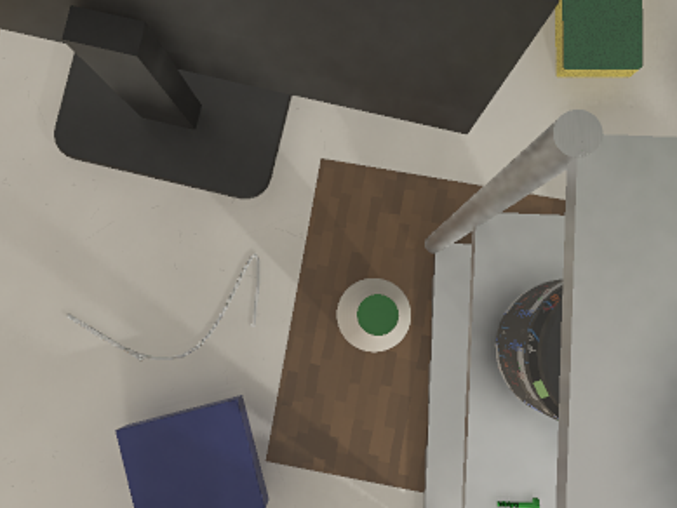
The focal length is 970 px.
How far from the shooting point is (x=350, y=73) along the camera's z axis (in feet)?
2.248

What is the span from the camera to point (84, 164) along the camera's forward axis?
37.05 inches

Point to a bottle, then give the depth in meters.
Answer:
(373,315), 0.699 meters

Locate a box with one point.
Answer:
(192, 467)

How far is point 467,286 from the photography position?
0.915m

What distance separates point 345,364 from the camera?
36.51 inches

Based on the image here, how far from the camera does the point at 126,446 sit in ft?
2.875

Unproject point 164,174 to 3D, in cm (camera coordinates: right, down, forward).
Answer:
(-16.9, -7.7, 93.0)

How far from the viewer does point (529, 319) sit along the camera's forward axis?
0.539 m

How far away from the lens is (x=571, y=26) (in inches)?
35.82

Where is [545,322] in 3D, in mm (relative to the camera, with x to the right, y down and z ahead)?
(107, 36, 513)

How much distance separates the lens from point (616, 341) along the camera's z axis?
1.190 feet
